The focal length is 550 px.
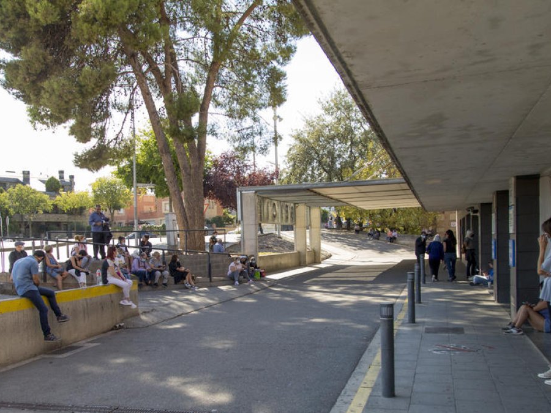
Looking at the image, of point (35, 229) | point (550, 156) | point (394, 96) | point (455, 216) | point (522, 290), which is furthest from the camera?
point (35, 229)

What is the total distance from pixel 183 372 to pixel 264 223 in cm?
1618

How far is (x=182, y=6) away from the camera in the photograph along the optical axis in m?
19.9

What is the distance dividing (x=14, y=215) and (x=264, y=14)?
5003 cm

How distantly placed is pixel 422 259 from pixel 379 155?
19970 millimetres

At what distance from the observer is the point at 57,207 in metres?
68.4

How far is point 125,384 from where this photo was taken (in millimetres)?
6267

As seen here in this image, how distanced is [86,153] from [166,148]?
3.55 metres

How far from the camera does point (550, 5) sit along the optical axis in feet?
8.79

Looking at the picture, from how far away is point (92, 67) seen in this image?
18.3m

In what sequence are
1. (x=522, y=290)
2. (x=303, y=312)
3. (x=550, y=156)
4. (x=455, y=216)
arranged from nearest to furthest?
(x=550, y=156), (x=522, y=290), (x=303, y=312), (x=455, y=216)

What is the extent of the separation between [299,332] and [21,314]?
445 centimetres

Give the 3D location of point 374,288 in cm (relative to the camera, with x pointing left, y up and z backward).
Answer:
(-290, -241, -1637)

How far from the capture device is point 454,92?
13.7ft

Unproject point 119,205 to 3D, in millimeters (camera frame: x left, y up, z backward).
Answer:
(19806, 81, -68571)

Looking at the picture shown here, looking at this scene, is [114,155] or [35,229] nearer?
[114,155]

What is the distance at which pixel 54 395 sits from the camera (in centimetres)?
588

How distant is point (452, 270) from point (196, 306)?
342 inches

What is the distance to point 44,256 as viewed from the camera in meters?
11.6

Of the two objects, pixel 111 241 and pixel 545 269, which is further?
pixel 111 241

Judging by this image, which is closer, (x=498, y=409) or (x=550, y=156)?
(x=498, y=409)

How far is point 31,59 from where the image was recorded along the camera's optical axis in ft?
56.5

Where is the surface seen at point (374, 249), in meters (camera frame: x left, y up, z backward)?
(-7.61, -3.29, -42.75)
